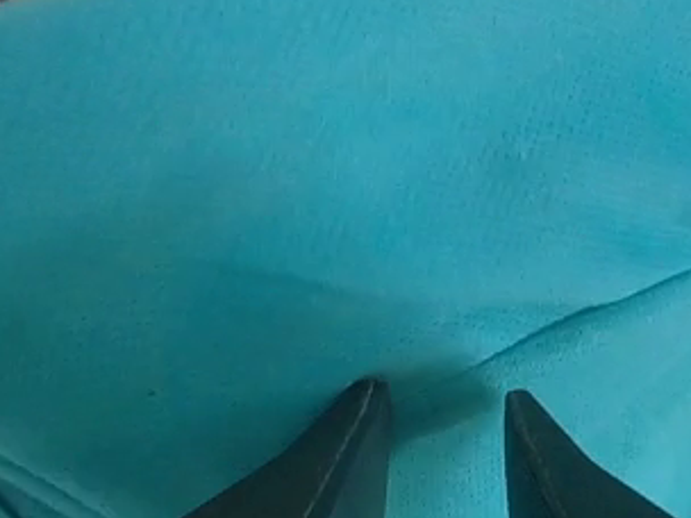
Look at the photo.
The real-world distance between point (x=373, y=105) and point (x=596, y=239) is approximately 0.047 metres.
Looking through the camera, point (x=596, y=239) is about 0.148 metres away.
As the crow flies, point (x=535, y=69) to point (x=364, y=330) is 0.048 metres.
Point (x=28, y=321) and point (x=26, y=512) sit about 0.030 metres from each other.
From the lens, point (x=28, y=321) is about 0.121 metres away.
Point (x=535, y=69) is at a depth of 0.136 metres.
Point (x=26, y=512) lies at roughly 0.131 metres from the camera.
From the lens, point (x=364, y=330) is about 0.141 metres away.
